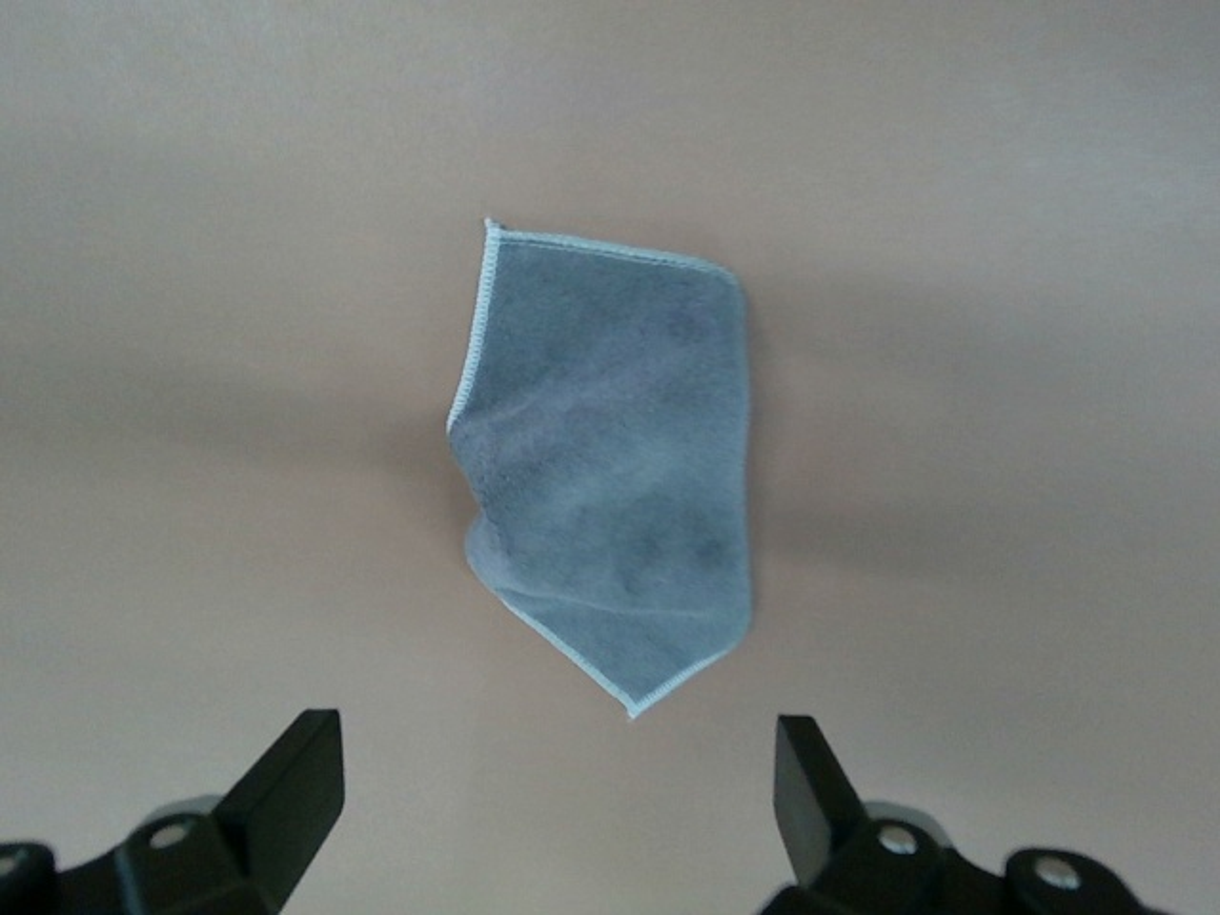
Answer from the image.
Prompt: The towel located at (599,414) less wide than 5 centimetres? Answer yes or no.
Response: No.

